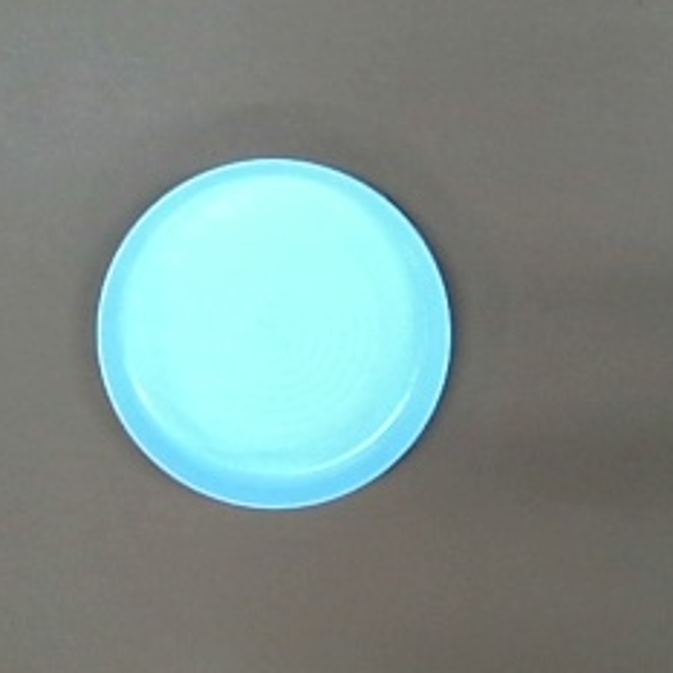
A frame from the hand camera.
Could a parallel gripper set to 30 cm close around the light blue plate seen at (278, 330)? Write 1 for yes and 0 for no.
1
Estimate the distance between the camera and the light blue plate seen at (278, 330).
I'd estimate 60.4 cm.
